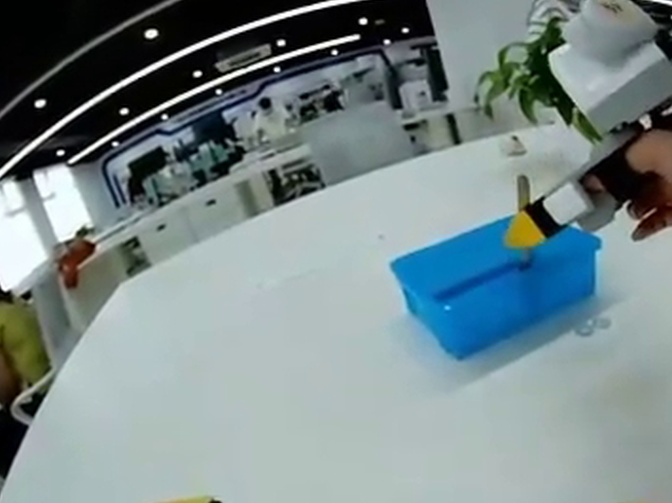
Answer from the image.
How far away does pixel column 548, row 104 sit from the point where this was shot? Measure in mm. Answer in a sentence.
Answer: Seen from the camera, pixel column 548, row 104 lies at a depth of 618 millimetres.
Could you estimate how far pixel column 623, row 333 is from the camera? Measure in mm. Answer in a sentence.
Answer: Along the camera's viewing axis, pixel column 623, row 333 is 247 millimetres out.
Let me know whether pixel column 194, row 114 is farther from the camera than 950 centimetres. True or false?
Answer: False.
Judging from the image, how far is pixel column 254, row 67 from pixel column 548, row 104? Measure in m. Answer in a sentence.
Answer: Pixel column 548, row 104 lies at a distance from pixel column 254, row 67 of about 4.970 metres.
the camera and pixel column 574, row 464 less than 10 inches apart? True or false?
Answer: True.
